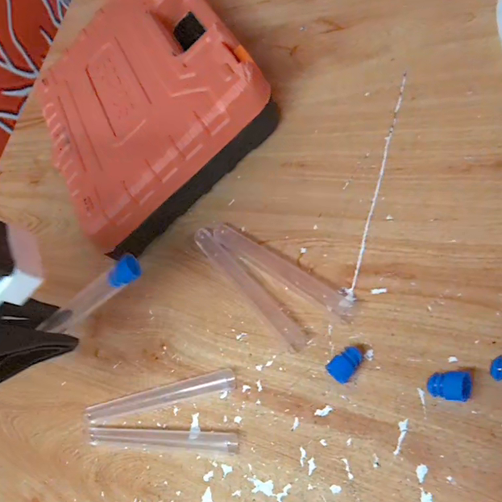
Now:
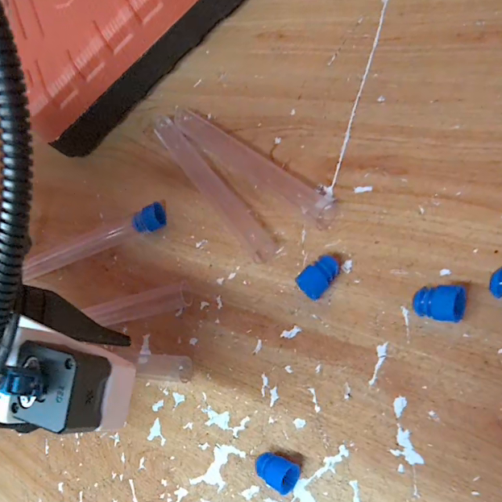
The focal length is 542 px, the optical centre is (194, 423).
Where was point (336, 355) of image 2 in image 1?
[364, 430]
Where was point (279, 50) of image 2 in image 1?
[300, 176]
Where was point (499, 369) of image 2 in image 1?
out of view
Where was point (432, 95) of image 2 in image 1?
[431, 215]
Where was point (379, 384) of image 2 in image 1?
[403, 454]
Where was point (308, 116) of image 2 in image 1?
[328, 230]
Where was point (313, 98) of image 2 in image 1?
[331, 216]
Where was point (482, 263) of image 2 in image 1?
[483, 352]
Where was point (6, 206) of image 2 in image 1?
moved
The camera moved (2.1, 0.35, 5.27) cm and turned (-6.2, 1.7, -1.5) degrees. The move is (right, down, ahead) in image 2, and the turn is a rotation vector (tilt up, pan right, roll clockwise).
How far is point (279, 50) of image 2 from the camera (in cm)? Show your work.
Match in image 1: (300, 176)
Lens distortion: small, but non-square pixels can throw off triangulation
Depth by eye ≈ 35.7 cm
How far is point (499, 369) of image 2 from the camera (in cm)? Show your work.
Match in image 1: out of view, so can't triangulate
Depth by eye ≈ 24.7 cm
